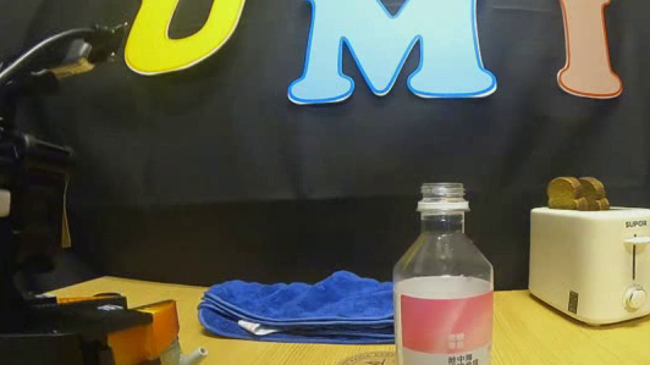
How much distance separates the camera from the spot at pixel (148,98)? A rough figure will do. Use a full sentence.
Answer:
Measured from the camera, the spot at pixel (148,98) is 73 cm away.
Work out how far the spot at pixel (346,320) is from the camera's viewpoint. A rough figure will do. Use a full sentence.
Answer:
Seen from the camera, the spot at pixel (346,320) lies at a depth of 42 cm.
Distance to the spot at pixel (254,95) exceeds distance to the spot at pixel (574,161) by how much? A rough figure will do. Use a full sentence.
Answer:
The extra depth of the spot at pixel (254,95) over the spot at pixel (574,161) is 12 cm.
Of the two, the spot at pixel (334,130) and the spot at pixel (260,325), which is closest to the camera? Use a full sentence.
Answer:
Between the spot at pixel (334,130) and the spot at pixel (260,325), the one that comes first in depth is the spot at pixel (260,325).
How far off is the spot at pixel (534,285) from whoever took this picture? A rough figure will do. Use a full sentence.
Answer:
As far as I can tell, the spot at pixel (534,285) is 52 cm from the camera.
